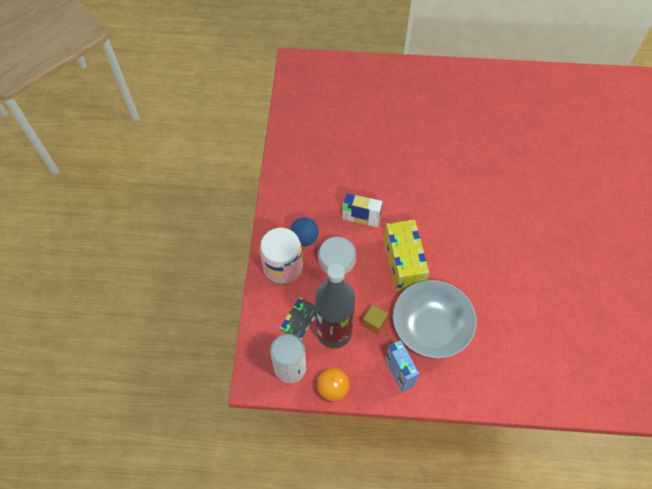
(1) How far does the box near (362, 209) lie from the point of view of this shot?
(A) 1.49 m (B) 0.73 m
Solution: (A)
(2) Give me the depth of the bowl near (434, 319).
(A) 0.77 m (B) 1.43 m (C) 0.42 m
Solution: (B)
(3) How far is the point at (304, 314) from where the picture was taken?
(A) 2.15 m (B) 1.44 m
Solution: (B)
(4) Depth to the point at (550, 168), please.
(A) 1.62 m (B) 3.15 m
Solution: (A)
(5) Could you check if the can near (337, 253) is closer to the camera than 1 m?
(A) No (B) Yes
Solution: (A)
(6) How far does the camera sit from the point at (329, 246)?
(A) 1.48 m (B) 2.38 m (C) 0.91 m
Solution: (A)
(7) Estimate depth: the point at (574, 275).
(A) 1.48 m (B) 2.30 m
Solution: (A)
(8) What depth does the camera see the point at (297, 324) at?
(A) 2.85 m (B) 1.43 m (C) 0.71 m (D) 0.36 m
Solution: (B)
